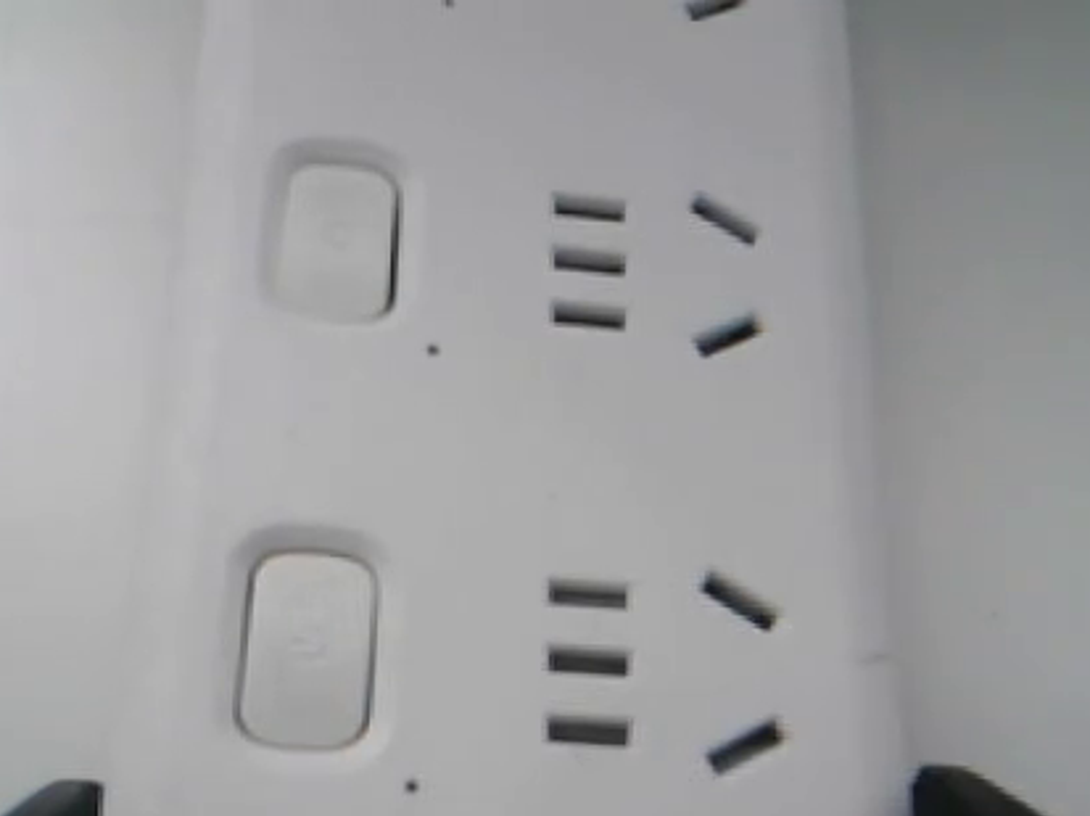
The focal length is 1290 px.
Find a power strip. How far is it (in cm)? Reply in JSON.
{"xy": [513, 753], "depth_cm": 11.3}
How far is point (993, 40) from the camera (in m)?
0.186
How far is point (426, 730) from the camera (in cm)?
11.2
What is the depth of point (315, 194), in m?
0.129
